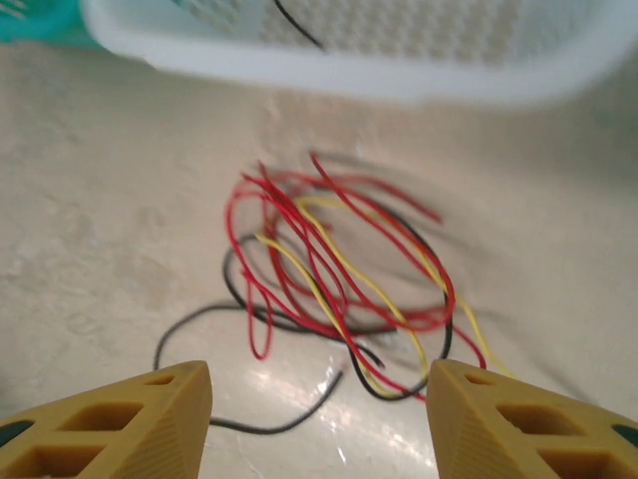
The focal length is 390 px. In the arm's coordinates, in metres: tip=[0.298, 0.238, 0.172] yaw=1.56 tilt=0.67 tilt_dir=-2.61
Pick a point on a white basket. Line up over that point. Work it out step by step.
White basket: pixel (485, 52)
Spot straight below the gripper: (421, 314)
Error right in the picture ~ 0.043 m
Error up in the picture ~ 0.152 m
Picture right, in the arm's axes = (cos(yaw), sin(yaw)) = (cos(1.56), sin(1.56)) = (0.011, 1.000)
Picture up, in the arm's axes = (-sin(yaw), cos(yaw)) = (-1.000, 0.011)
Move = error right * picture right + error up * picture up = 0.043 * (0.011, 1.000) + 0.152 * (-1.000, 0.011) = (-0.152, 0.045) m
New position = tip + move = (0.298, 0.238) + (-0.152, 0.045) = (0.146, 0.283) m
Distance to move = sqrt((-0.152)**2 + 0.045**2) = 0.159 m
Lined up before moving (within 0.02 m)? 0.159 >= 0.02, so no
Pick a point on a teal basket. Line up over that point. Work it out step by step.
Teal basket: pixel (54, 22)
Spot straight below the gripper: (421, 314)
Error right in the picture ~ -0.189 m
Error up in the picture ~ 0.171 m
Picture right, in the arm's axes = (cos(yaw), sin(yaw)) = (cos(1.56), sin(1.56)) = (0.011, 1.000)
Picture up, in the arm's axes = (-sin(yaw), cos(yaw)) = (-1.000, 0.011)
Move = error right * picture right + error up * picture up = -0.189 * (0.011, 1.000) + 0.171 * (-1.000, 0.011) = (-0.173, -0.187) m
New position = tip + move = (0.298, 0.238) + (-0.173, -0.187) = (0.125, 0.051) m
Distance to move = sqrt((-0.173)**2 + (-0.187)**2) = 0.255 m
Lined up before moving (within 0.02 m)? 0.255 >= 0.02, so no
